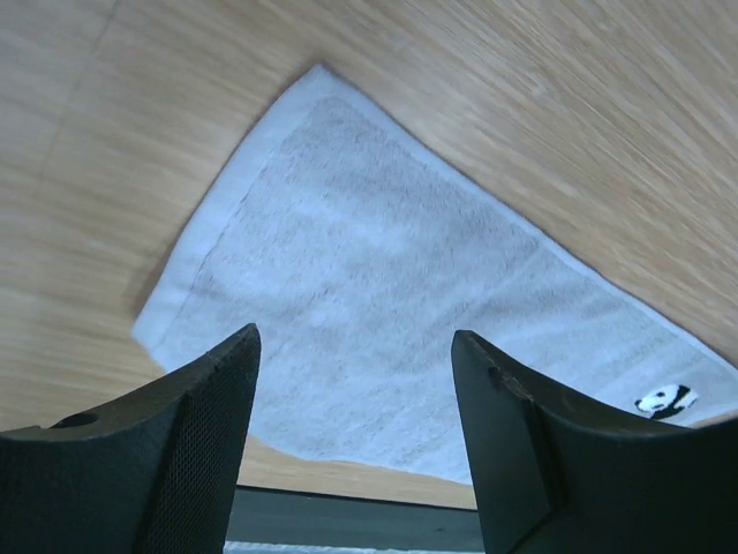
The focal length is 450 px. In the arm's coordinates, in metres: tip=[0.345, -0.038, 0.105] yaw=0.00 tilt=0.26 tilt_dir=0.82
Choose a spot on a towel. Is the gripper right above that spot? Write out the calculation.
Towel: pixel (337, 236)
Going straight down, the gripper lands at: (327, 201)
Error right in the image ≈ 0.004 m
Error up in the image ≈ -0.021 m
Image right, in the arm's axes = (cos(yaw), sin(yaw)) = (cos(0.00), sin(0.00)) = (1.000, 0.000)
Image up, in the arm's axes = (-sin(yaw), cos(yaw)) = (0.000, 1.000)
Move = error right * image right + error up * image up = 0.004 * (1.000, 0.000) + (-0.021) * (0.000, 1.000) = (0.004, -0.021) m
Target = tip + move = (0.345, -0.038) + (0.004, -0.021) = (0.349, -0.059) m
Length of the move = sqrt(0.004^2 + (-0.021)^2) = 0.021 m
Lined up (within 0.02 m)? 0.021 >= 0.02, so no
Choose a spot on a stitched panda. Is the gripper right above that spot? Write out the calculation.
Stitched panda: pixel (667, 401)
Going straight down, the gripper lands at: (327, 201)
Error right in the image ≈ 0.304 m
Error up in the image ≈ -0.240 m
Image right, in the arm's axes = (cos(yaw), sin(yaw)) = (cos(0.00), sin(0.00)) = (1.000, 0.000)
Image up, in the arm's axes = (-sin(yaw), cos(yaw)) = (0.000, 1.000)
Move = error right * image right + error up * image up = 0.304 * (1.000, 0.000) + (-0.240) * (0.000, 1.000) = (0.304, -0.240) m
Target = tip + move = (0.345, -0.038) + (0.304, -0.240) = (0.649, -0.278) m
Length of the move = sqrt(0.304^2 + (-0.240)^2) = 0.387 m
Lined up (within 0.02 m)? 0.387 >= 0.02, so no
